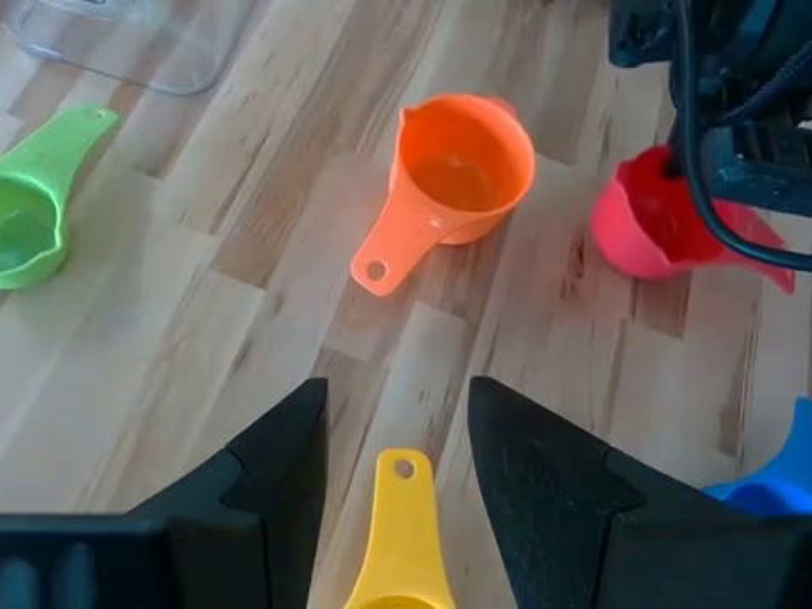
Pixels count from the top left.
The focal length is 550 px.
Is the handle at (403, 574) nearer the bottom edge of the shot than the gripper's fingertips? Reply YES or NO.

YES

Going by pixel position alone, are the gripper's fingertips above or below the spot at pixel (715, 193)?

below

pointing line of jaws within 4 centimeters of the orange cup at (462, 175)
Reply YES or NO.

NO

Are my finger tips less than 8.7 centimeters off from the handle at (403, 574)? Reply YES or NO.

NO

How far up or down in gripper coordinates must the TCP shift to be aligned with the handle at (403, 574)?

down by 14.8 centimeters

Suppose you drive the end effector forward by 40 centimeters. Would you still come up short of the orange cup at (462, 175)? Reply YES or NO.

NO

